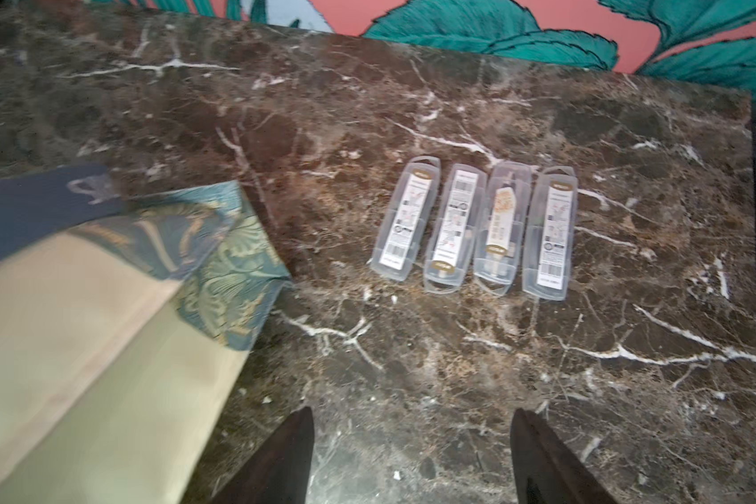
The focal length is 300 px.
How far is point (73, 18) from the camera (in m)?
0.470
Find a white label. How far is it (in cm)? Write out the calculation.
Position in the image: (417, 186)
Edge pixels: (389, 267), (422, 172)
Size in pixels = √((422 − 389)² + (267 − 172)²) = 101 px
Physical size ≈ 10.9 cm
Distance = focal length × physical size / size in pixels = 300 × 10.9 / 101 = 32.4 cm
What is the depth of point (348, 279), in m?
0.338
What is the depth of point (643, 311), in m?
0.308
